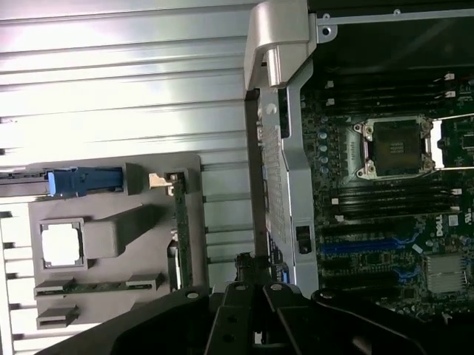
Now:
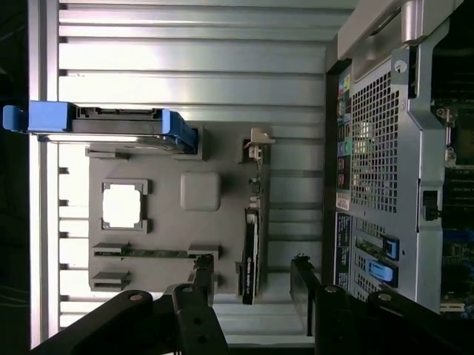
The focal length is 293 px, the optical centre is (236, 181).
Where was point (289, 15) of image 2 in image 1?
[206, 46]
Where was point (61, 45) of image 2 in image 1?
out of view
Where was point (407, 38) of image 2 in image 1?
[272, 83]
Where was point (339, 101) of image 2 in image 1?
[257, 127]
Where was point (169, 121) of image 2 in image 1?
[54, 183]
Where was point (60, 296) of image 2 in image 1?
[13, 335]
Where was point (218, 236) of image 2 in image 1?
[160, 263]
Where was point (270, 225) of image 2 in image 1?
[208, 249]
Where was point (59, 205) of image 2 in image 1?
[4, 248]
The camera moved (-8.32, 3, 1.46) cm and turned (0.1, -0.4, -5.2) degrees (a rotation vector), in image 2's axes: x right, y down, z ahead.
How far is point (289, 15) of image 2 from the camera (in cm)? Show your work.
In image 1: (206, 46)
Lens distortion: small
Corrected for the turn = (206, 46) rotated by (-0.1, 0.4, 5.2) degrees = (220, 45)
Shift in x = 220 - 289 = -69 px
Pixels from centre = 220 - 236 = -16 px
Depth = (focal length * move right - pixels from centre * move ahead) / shift = (293 * (-8.32) - (-16) * 1.46) / (-69) = (-2437.76 - (-23.36)) / (-69) = -2414.4 / (-69) = 35.0 cm
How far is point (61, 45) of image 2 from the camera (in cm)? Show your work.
In image 1: out of view, so can't triangulate
Depth ~ 35.5 cm
